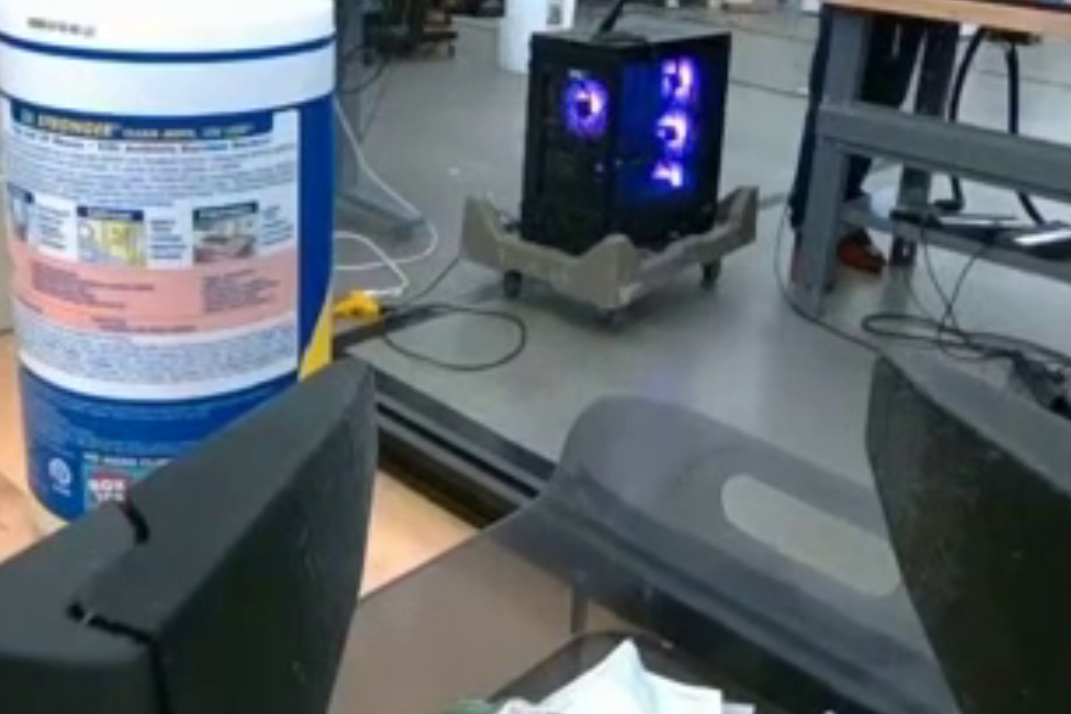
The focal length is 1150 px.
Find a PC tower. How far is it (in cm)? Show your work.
Pixel: (624, 89)
Endpoints: (616, 232), (631, 33)
Size in the image = sqrt((631 - 616)^2 + (232 - 33)^2) = 200 px
Actual size ≈ 42.3 cm
Distance from the camera = focal length * actual size / size in the image = 1150 * 42.3 / 200 = 243.2 cm
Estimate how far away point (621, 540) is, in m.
0.366
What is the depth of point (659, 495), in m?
0.360
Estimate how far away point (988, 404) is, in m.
0.091
